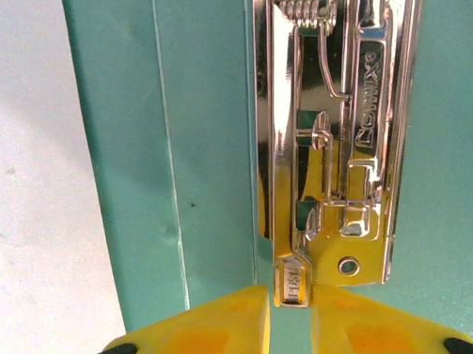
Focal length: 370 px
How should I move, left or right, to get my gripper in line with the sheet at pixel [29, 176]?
Easy: left.
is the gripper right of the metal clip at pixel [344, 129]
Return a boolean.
false
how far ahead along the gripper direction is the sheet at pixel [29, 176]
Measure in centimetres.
I'd say 1.2 centimetres.
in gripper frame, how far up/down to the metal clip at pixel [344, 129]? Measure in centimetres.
You'd move 4.4 centimetres up.
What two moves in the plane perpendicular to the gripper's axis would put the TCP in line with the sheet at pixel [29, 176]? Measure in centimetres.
It's 6.5 centimetres left and 3.0 centimetres up.
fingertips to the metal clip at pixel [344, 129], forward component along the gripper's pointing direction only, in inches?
About 0.3 inches, forward only.
